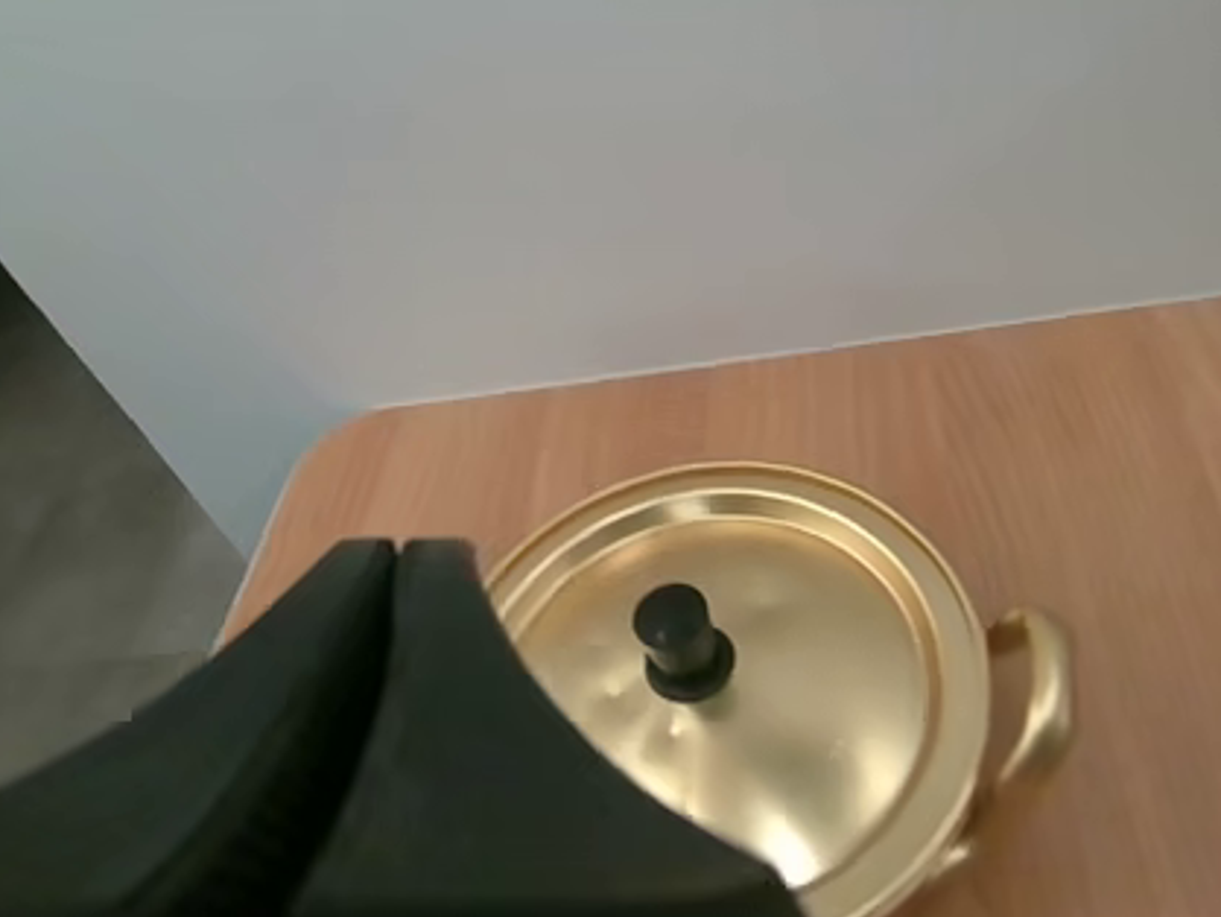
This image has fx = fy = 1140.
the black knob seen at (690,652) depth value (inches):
12.8
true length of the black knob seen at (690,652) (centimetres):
3.4
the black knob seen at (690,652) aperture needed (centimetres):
2.4
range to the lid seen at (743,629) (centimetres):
34.5
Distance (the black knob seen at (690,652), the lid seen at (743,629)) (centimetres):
2.8
